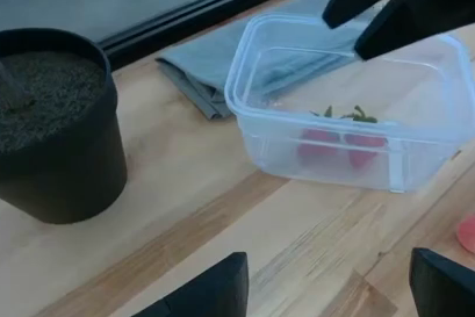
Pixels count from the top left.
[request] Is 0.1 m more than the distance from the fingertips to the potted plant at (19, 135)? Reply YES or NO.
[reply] NO
